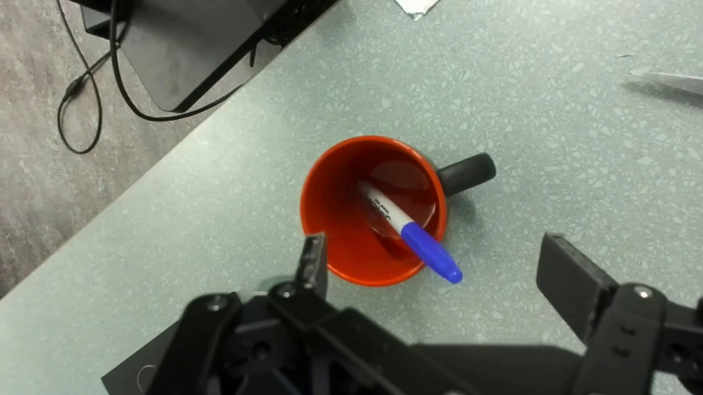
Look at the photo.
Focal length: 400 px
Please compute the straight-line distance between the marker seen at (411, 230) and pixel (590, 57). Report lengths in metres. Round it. approximately 0.17 m
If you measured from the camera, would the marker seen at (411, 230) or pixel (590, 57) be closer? the marker seen at (411, 230)
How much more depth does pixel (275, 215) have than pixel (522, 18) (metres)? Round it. approximately 0.08 m
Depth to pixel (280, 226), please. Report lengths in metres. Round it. approximately 0.35 m
